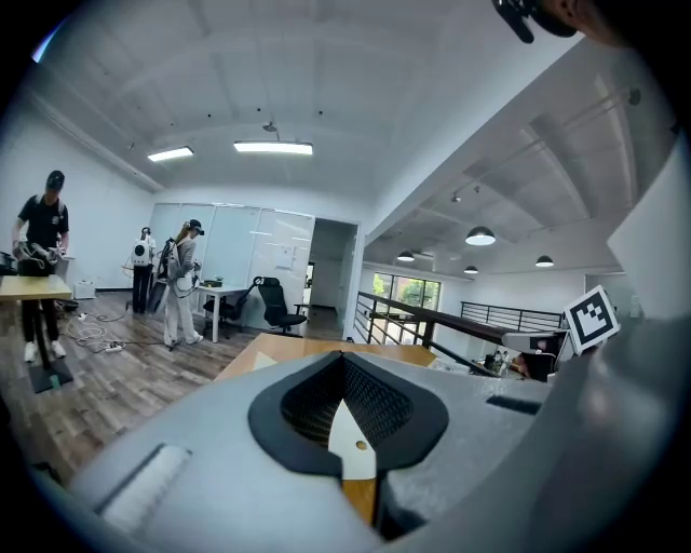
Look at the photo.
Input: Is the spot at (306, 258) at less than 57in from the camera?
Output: no
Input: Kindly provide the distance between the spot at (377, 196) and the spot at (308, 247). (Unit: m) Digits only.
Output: 1.685
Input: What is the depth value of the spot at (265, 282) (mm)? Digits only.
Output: 2579
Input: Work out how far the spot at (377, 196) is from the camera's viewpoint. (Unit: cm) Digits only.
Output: 296.9
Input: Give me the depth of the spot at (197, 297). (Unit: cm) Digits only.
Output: 262.0
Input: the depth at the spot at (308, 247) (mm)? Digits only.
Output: 3005
